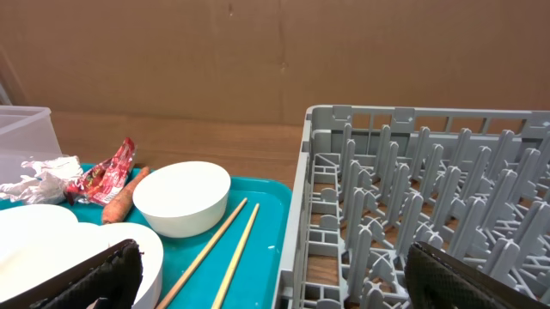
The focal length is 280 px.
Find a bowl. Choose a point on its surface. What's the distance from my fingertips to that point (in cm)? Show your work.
Where the fingertips would meet: pixel (272, 255), depth: about 9.5 cm
Bowl: pixel (180, 194), depth: about 38.6 cm
Ahead = object depth - fingertip depth = 38.6 - 9.5 = 29.1 cm
Right of the fingertips: about -12.7 cm
Down from the fingertips: about 2.2 cm
Distance = sqrt(ahead^2 + right^2 + down^2) = sqrt(29.1^2 + (-12.7)^2 + 2.2^2) = 31.8 cm
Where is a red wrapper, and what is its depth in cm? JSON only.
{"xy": [100, 184], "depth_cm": 41.6}
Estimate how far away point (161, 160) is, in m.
0.512
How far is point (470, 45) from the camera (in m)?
0.491
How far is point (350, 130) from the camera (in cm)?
44.5
